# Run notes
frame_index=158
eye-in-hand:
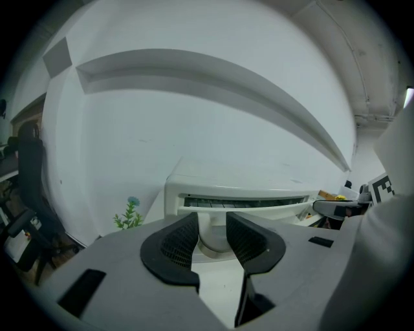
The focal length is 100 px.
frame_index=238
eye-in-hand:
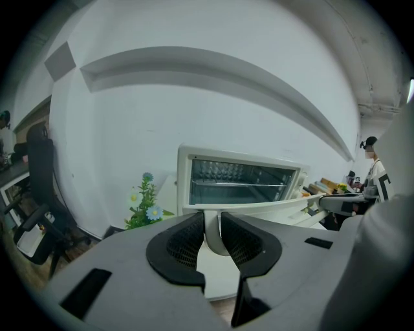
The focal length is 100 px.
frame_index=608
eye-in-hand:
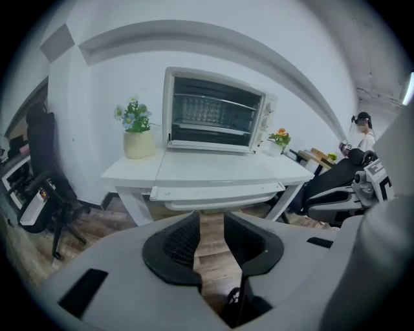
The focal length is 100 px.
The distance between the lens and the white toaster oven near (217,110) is 511mm.
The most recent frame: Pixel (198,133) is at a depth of 353mm.
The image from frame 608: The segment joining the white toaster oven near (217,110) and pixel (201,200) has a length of 504mm.
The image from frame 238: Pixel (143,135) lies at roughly 516mm from the camera.
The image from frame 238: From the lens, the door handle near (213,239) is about 98mm away.
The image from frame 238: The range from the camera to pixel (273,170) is 346mm.
